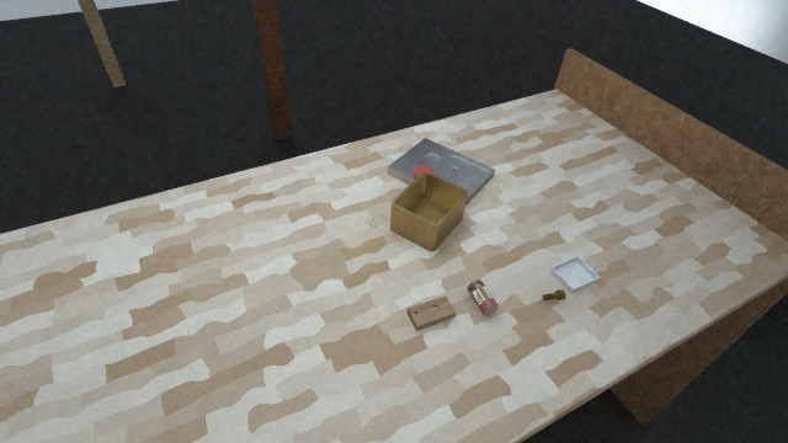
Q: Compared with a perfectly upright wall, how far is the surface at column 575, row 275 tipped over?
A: Approximately 90 deg.
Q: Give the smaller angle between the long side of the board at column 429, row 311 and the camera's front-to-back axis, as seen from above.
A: Approximately 64 deg.
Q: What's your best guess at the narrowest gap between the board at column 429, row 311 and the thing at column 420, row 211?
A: Approximately 12.6 cm.
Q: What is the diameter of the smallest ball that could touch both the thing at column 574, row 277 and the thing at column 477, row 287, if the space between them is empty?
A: Approximately 15.6 cm.
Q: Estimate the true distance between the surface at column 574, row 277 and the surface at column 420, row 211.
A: Approximately 35.5 cm.
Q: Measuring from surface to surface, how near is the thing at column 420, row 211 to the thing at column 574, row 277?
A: Approximately 21.8 cm.
